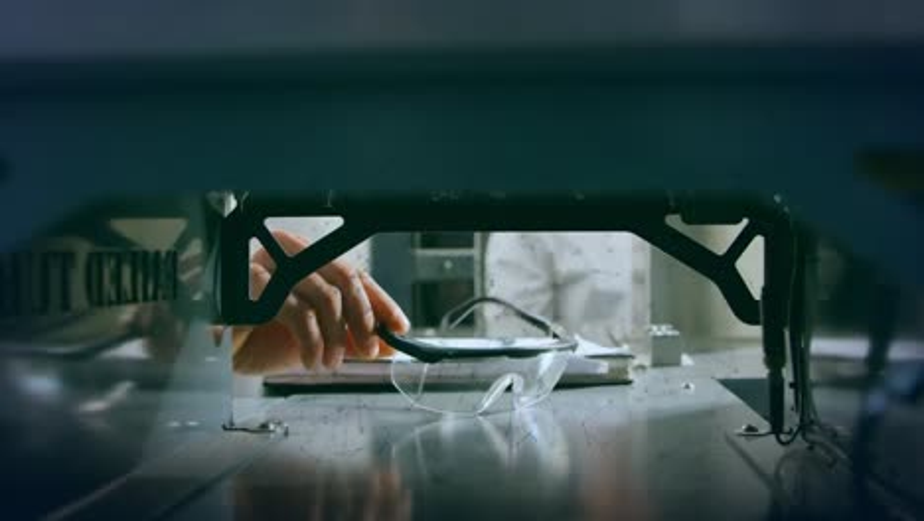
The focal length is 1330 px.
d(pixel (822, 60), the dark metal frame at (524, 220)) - 28.8 cm
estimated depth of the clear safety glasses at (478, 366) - 111.0 cm
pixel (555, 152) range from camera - 60.0 cm
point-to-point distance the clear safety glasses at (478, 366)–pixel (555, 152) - 52.8 cm
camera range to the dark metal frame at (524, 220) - 83.8 cm
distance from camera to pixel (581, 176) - 60.0 cm
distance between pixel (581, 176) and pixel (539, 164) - 1.9 cm
